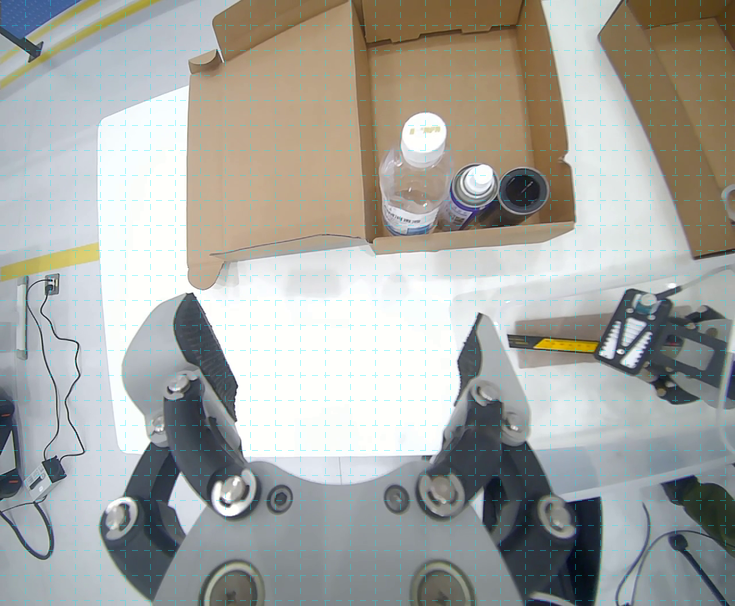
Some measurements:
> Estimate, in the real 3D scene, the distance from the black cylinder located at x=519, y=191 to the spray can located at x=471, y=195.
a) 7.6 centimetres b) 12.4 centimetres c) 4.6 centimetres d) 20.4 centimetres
a)
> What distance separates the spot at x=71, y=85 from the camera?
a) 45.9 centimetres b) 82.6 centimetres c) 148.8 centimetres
c)
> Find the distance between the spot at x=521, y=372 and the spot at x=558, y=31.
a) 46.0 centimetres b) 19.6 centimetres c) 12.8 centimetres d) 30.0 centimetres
a)
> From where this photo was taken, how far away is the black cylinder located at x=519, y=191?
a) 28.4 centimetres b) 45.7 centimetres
a)
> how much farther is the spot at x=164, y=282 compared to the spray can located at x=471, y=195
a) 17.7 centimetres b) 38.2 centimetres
a)
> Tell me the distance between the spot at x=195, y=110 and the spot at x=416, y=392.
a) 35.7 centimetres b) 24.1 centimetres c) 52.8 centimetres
c)
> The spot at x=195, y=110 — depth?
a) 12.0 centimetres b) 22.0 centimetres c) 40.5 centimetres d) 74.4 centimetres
c)
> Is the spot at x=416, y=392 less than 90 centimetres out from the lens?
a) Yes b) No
a)
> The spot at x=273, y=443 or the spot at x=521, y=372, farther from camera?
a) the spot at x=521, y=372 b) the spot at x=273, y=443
b)
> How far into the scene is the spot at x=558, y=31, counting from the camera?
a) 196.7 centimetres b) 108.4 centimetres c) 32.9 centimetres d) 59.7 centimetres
c)
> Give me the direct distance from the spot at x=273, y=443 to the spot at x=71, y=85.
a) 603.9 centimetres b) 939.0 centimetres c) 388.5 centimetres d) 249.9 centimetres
d)
